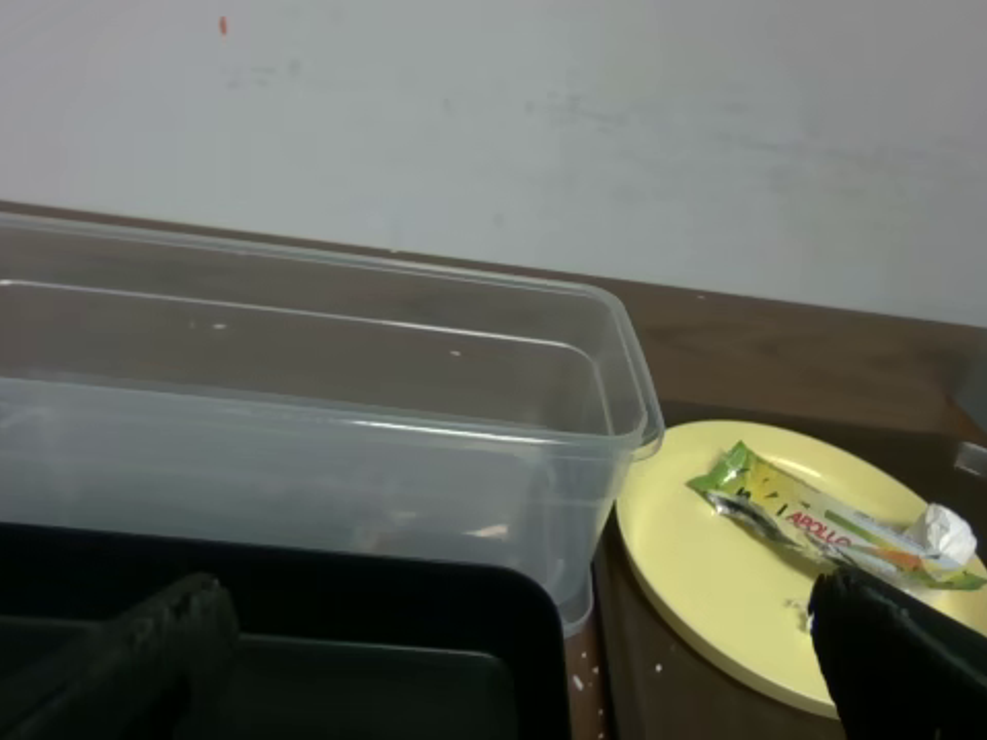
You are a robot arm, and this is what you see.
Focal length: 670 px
what's the side-to-side gap from the fingers to the black tray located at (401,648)
A) right: 0.046m
B) left: 0.046m
B) left: 0.046m
What left-right shift would put the TCP in line with the plate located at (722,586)?
A) left: 0.097m
B) right: 0.097m
B) right: 0.097m
How far forward is the black tray, measured from the fingertips along where the gripper points?
A) 0.175m
B) 0.119m
B) 0.119m
How far off is the plate from whoever took this picture?
A) 0.545m
B) 0.317m
C) 0.184m
B) 0.317m
